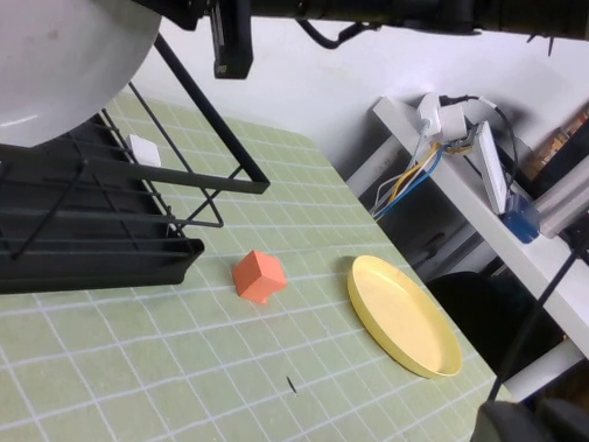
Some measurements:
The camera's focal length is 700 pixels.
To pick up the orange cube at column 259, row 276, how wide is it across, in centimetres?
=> About 5.5 cm
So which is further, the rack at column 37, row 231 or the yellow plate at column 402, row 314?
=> The yellow plate
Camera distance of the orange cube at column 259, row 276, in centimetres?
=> About 70.2 cm
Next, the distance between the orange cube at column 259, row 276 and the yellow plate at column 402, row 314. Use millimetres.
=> About 319 mm
